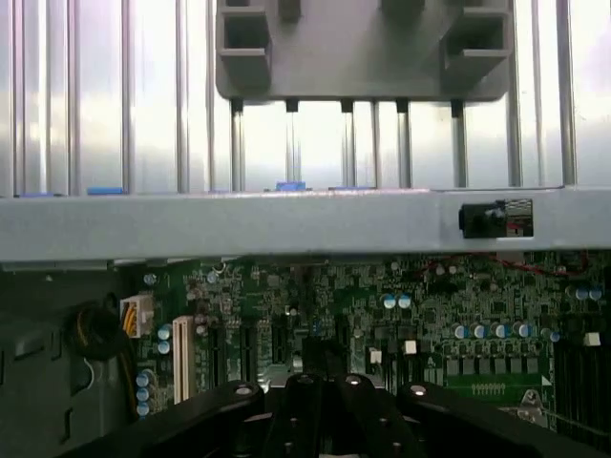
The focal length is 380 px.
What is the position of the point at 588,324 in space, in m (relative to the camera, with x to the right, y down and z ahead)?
(0.184, 0.059, 0.241)

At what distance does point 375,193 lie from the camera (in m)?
0.098

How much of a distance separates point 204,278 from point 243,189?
67 mm

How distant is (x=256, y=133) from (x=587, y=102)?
9.49 inches

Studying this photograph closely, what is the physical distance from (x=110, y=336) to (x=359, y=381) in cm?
15.2

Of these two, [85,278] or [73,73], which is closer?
[85,278]

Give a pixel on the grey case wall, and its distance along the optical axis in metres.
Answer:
(287, 224), 0.098 metres

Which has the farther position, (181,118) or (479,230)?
(181,118)

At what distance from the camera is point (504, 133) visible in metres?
0.269

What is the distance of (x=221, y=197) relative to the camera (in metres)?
0.098

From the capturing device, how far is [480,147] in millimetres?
269

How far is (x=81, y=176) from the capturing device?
0.857 feet

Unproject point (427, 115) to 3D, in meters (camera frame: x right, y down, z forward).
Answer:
(0.088, -0.085, 0.270)

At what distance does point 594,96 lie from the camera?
0.885ft

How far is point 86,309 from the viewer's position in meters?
0.200

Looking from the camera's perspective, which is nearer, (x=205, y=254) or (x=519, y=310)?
(x=205, y=254)

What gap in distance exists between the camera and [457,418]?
0.088 m

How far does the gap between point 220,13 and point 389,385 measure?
25.7 cm
